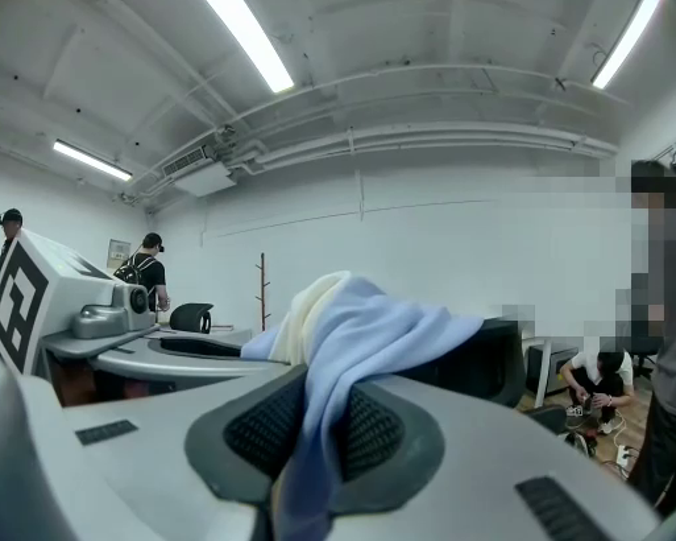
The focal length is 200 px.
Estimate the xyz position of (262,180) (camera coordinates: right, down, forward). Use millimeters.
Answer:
(-1090, -1327, 2619)

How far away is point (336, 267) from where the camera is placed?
7.339ft

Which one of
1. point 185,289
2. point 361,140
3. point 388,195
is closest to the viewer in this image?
point 361,140

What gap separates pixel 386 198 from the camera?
2.19 m

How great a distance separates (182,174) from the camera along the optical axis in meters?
2.15

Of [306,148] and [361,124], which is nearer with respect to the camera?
[306,148]

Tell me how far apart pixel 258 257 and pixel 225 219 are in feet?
3.06

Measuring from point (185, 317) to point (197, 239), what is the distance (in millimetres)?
2816

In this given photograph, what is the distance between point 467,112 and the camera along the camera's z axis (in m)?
1.86

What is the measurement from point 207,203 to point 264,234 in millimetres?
1418

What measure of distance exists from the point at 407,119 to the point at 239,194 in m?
2.60

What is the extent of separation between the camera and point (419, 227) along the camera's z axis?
208.0 centimetres

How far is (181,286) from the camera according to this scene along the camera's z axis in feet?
9.13

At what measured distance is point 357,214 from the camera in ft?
7.38

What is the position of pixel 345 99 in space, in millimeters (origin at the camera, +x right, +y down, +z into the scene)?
(125, -1997, 1888)

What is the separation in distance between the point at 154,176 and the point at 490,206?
4.80m

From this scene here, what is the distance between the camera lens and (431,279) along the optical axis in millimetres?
2000

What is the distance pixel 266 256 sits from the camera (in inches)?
96.72

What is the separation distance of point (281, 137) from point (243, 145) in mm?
499

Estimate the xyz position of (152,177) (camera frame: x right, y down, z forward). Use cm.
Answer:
(-313.4, -157.8, 235.6)

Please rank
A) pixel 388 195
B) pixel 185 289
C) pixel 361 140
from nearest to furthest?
pixel 361 140
pixel 388 195
pixel 185 289
